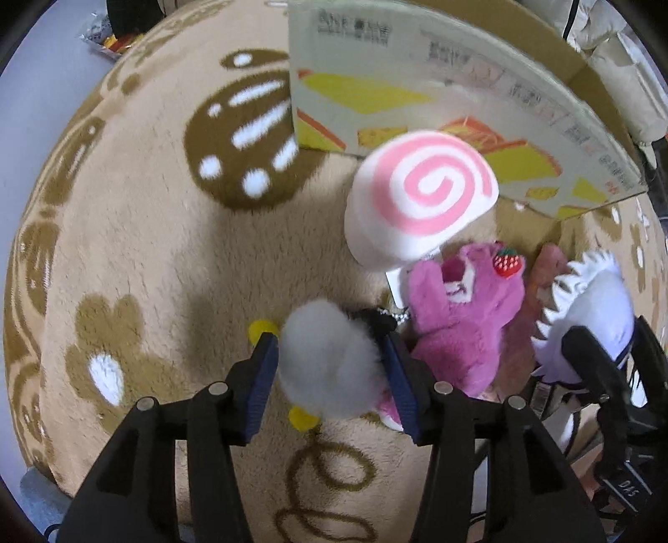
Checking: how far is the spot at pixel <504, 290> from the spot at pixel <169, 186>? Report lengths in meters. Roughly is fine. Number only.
0.21
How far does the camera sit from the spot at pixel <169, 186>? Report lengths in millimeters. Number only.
140
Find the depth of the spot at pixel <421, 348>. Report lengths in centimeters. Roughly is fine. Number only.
12
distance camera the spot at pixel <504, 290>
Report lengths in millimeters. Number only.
107
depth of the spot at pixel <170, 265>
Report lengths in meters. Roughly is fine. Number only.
0.13
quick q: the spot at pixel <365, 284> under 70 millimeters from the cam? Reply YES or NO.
NO
